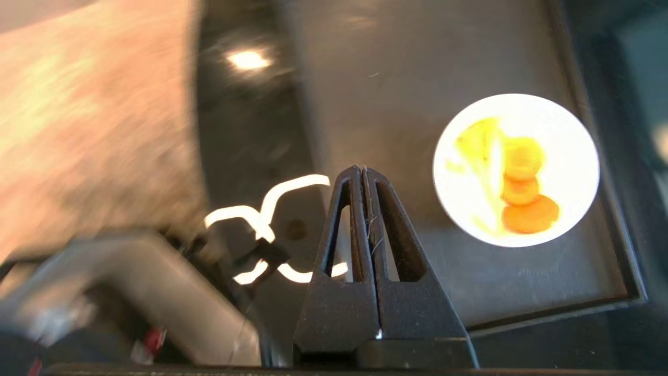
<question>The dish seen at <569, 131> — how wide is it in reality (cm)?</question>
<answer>I'd estimate 12.7cm.</answer>
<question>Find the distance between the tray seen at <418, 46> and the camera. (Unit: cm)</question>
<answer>I'd estimate 31.8cm.</answer>
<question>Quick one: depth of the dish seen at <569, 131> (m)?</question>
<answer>About 0.265m.</answer>
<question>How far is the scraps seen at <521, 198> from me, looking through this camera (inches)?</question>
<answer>Roughly 11.3in from the viewpoint.</answer>
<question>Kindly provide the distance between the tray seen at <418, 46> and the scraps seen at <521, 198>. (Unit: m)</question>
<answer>approx 0.167m</answer>
